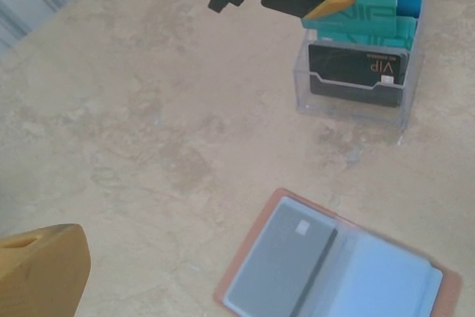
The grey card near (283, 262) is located twenty-four centimetres from the end effector's fingertips.
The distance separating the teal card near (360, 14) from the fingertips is thirty centimetres.
